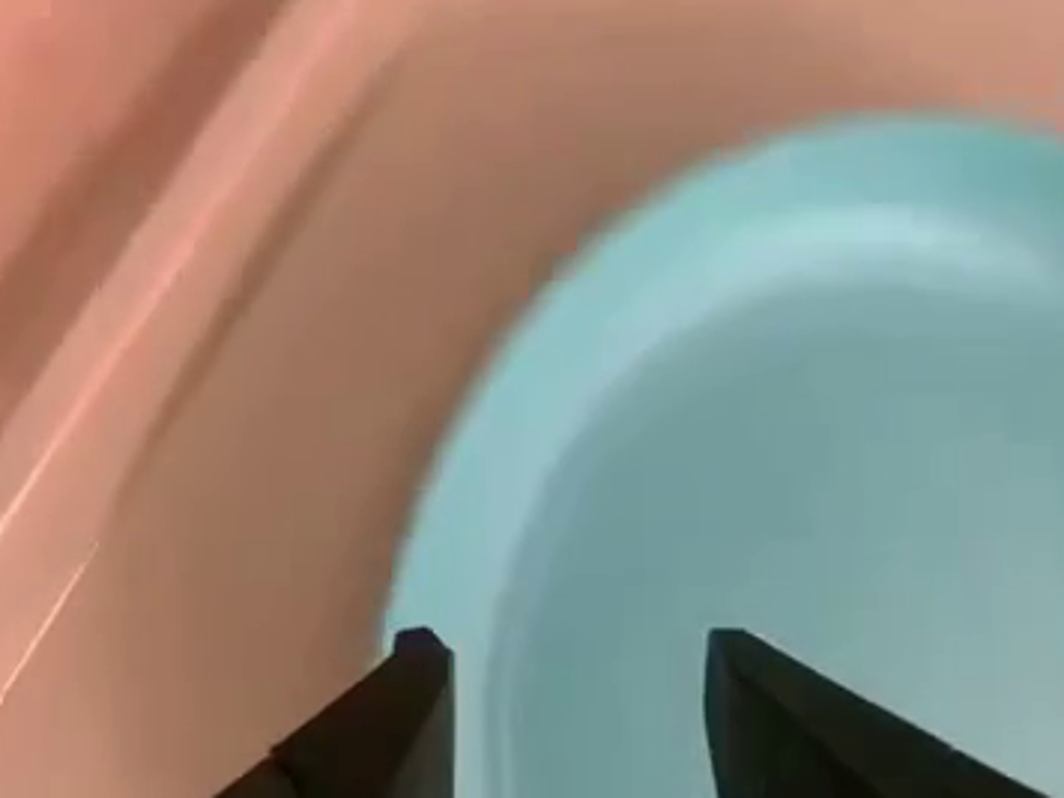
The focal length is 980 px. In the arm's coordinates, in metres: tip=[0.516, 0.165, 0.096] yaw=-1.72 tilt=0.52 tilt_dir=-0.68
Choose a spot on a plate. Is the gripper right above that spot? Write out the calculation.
Plate: pixel (928, 473)
Going straight down, the gripper lands at: (421, 636)
Gap right in the picture ≈ 0.120 m
Gap up in the picture ≈ 0.036 m
Picture right, in the arm's axes = (cos(yaw), sin(yaw)) = (cos(-1.72), sin(-1.72)) = (-0.149, -0.989)
Picture up, in the arm's axes = (-sin(yaw), cos(yaw)) = (0.989, -0.149)
Move = gap right × picture right + gap up × picture up = 0.120 × (-0.149, -0.989) + 0.036 × (0.989, -0.149) = (0.018, -0.124) m
New position = tip + move = (0.516, 0.165) + (0.018, -0.124) = (0.534, 0.041) m
Length of the move = √(0.018² + (-0.124)²) = 0.125 m
Lined up (within 0.02 m)? 0.125 ≥ 0.02, so no
